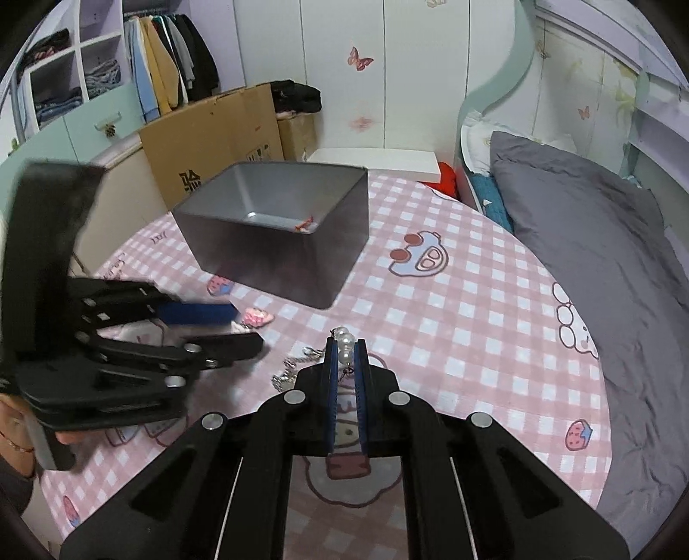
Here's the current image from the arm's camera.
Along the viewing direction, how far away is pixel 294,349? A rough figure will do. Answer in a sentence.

The camera is separated from pixel 294,349 by 17 cm.

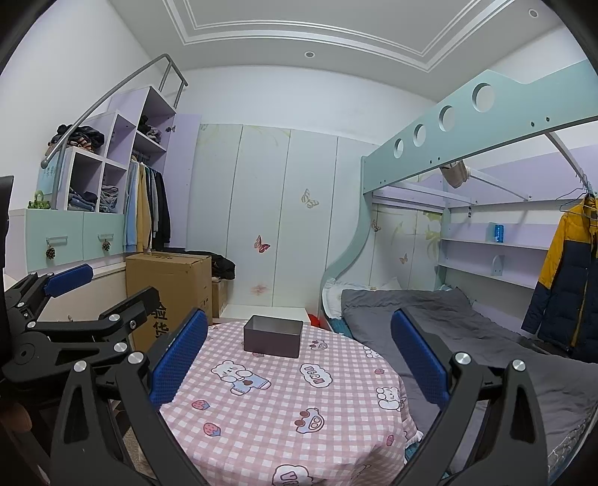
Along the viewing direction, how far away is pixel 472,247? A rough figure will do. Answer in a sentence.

The camera is separated from pixel 472,247 by 150 cm.

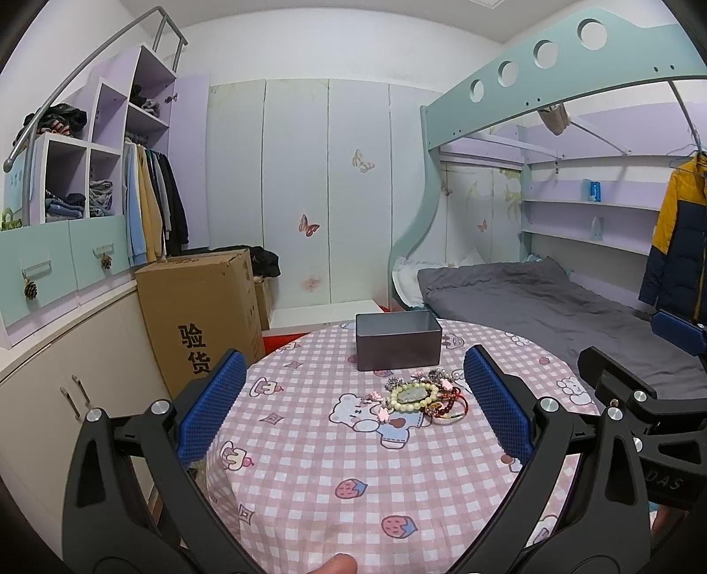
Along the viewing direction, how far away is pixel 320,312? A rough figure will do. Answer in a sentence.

The camera is separated from pixel 320,312 by 155 cm.

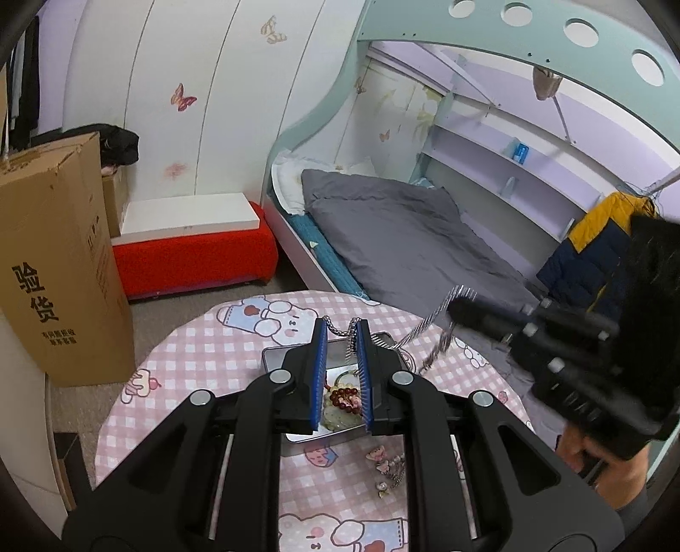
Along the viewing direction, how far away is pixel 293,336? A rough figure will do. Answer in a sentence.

The camera is separated from pixel 293,336 by 32 cm.

